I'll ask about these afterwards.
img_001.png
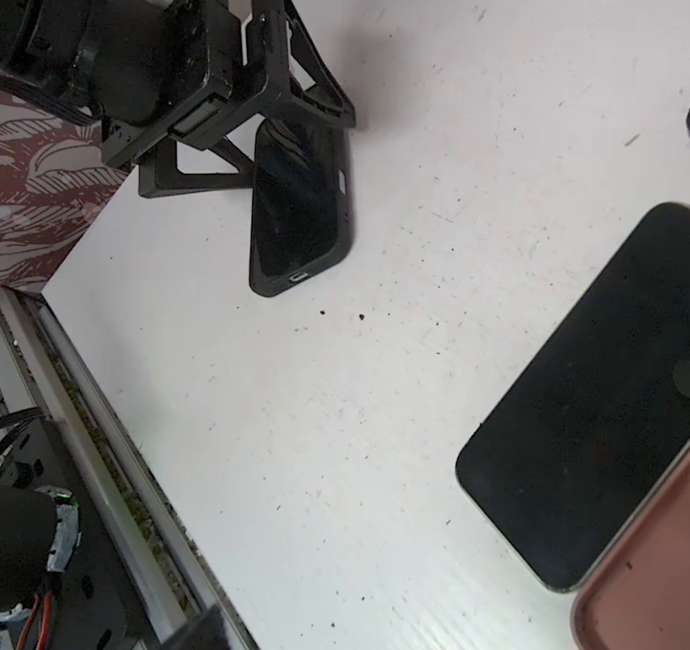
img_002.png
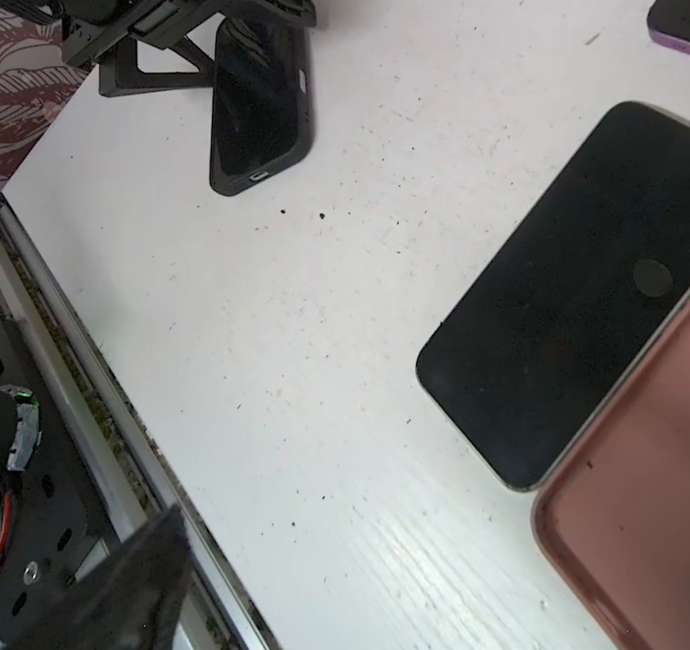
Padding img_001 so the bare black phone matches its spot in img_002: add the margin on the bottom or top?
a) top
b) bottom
b
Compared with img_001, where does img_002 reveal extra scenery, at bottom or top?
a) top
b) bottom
b
